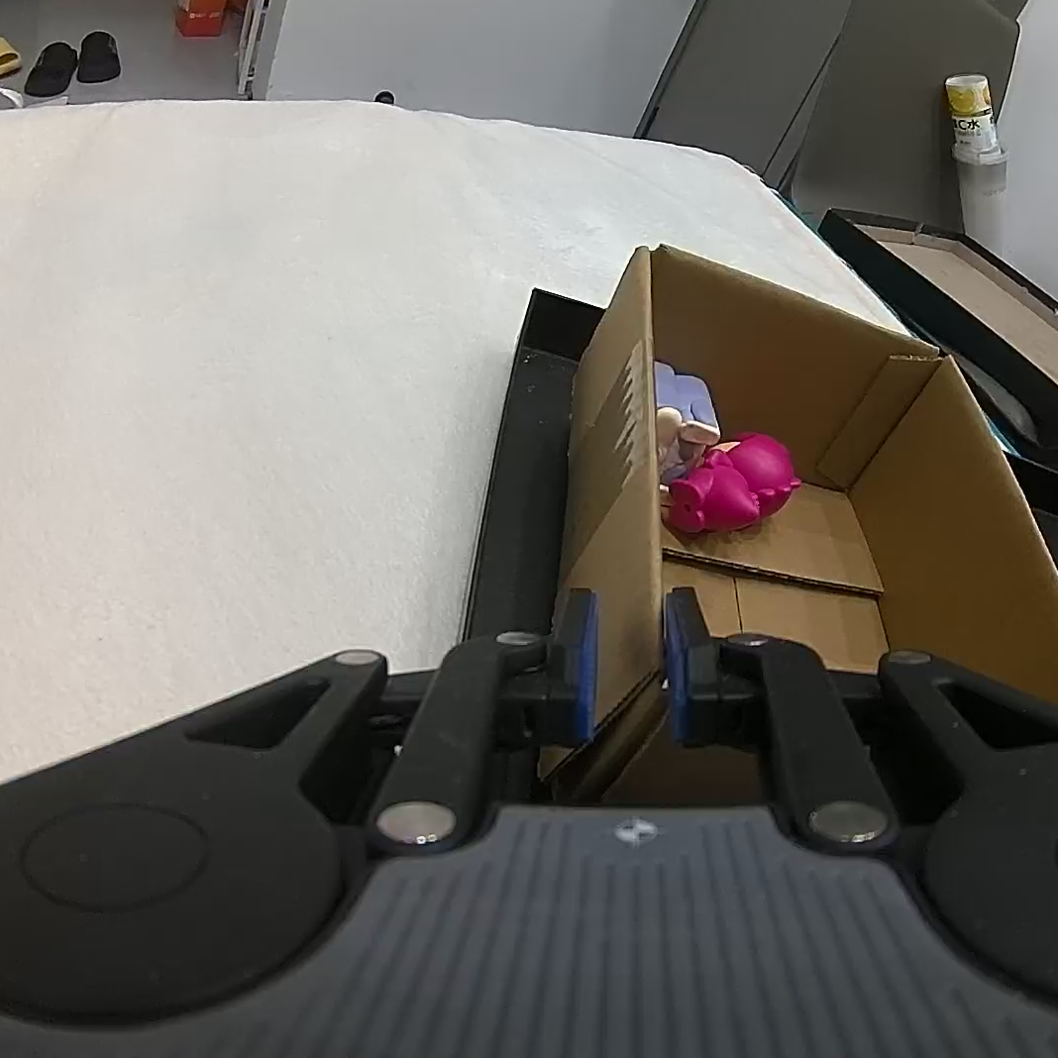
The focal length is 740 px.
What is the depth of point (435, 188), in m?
0.47
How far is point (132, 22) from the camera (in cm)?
151.1
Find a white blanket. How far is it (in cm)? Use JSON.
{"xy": [181, 371], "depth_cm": 28.0}
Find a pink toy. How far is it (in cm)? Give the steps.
Pixel: (742, 482)
Edges: (712, 450), (743, 527)
Span in pixels = sqrt((743 - 712)^2 + (527 - 450)^2) = 83 px
Actual span ≈ 3.3 cm
Depth = focal length * actual span / span in pixels = 740 * 3.3 / 83 = 29.4 cm
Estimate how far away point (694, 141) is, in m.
1.57
